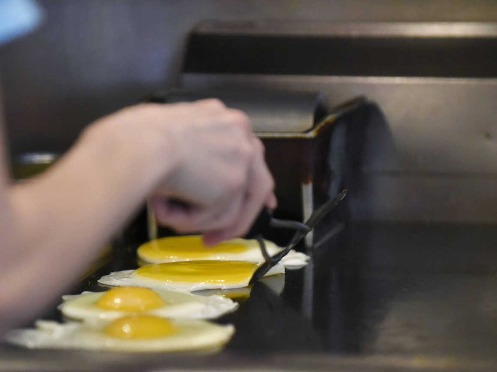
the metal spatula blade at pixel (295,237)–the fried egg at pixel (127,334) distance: 20cm.
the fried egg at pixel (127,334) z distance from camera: 69cm.
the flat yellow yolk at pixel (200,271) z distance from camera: 82cm.
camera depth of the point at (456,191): 109cm.
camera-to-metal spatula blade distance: 85cm.
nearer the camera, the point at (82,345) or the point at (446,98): The point at (82,345).
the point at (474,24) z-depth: 110cm.
